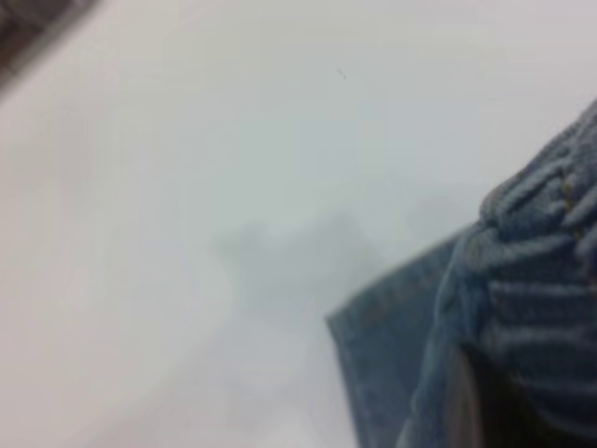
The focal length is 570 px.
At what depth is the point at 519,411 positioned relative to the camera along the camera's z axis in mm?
94

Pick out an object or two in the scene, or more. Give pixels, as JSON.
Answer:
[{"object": "ruffled waistband", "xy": [542, 271]}]

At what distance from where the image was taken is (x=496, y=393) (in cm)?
10.0

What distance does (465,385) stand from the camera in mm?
112

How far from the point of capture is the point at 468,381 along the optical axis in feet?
0.356
